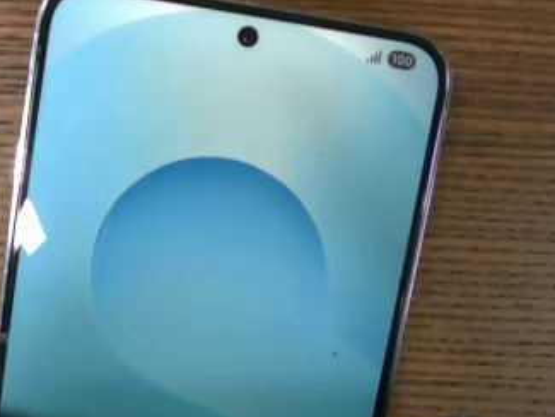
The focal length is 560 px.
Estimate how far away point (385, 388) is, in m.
0.101
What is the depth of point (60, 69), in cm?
9.3
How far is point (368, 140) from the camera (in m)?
0.095
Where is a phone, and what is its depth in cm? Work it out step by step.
Position in the image: (231, 127)
Opposite edges: (7, 260), (402, 321)
Size in pixels = sqrt((402 - 7)^2 + (321 - 260)^2) = 400 px
Real size: about 7.1 cm
Distance from the camera = focal length * real size / size in pixels = 560 * 7.1 / 400 = 9.9 cm
